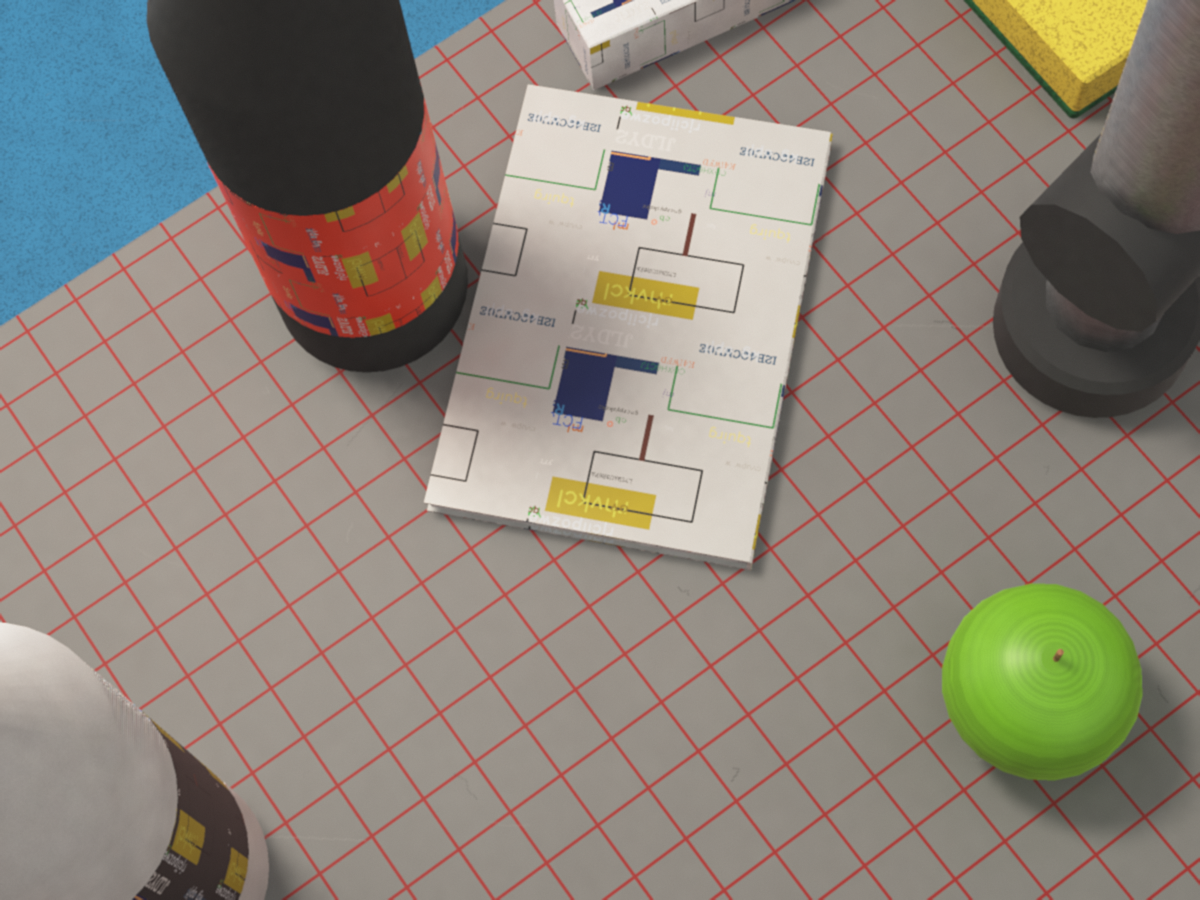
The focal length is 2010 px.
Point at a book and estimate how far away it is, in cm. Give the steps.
Pixel: (633, 327)
Endpoints: (476, 293), (791, 352)
Apparent size = √((791 - 476)² + (352 - 293)²) = 320 px
Real size ≈ 14.4 cm
Depth = focal length × real size / apparent size = 2010 × 14.4 / 320 = 90.5 cm
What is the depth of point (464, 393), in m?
0.889
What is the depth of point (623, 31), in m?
0.918
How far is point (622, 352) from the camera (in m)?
0.892
